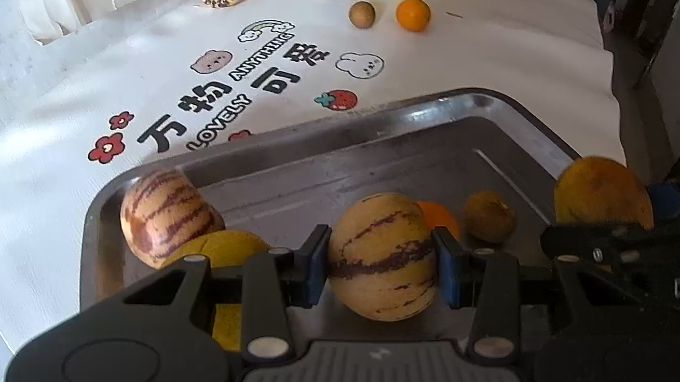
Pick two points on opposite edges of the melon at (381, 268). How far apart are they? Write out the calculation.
True span ≈ 4.5 cm
Opposite edges: (379, 193), (384, 321)
Span in the image = sqrt((384 - 379)^2 + (321 - 193)^2) = 128 px
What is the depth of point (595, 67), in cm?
36.2
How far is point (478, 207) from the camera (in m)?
0.191
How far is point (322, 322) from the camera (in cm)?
16.4
